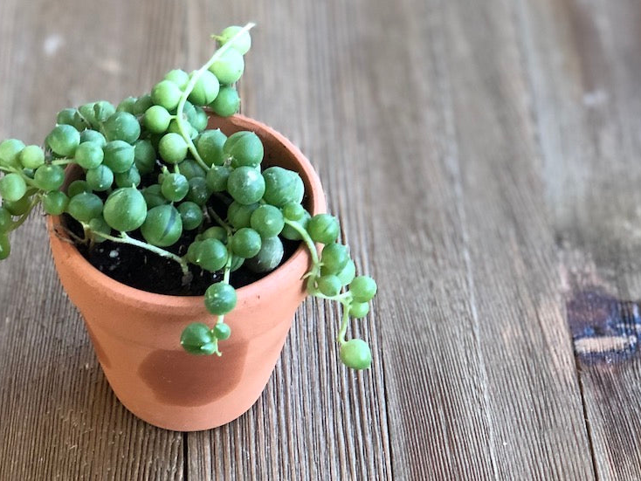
- Edge to edge, how wide is the terracotta pot rim at (242, 291)?
- Roughly 5.5 cm.
- The terracotta pot at (163, 318) — how wide is it in reality?
- Roughly 6.5 cm.
- What's the spatial distance between the string of pearls plant at (178, 194) and the green stem at (191, 86)?
- Roughly 2.5 cm.
- Can you measure the terracotta pot rim at (242, 291) to the terracotta pot at (163, 318)?
- Roughly 1.9 cm.
- Guess how far the terracotta pot rim at (242, 291) is from the lens.
- Roughly 25.8 cm.
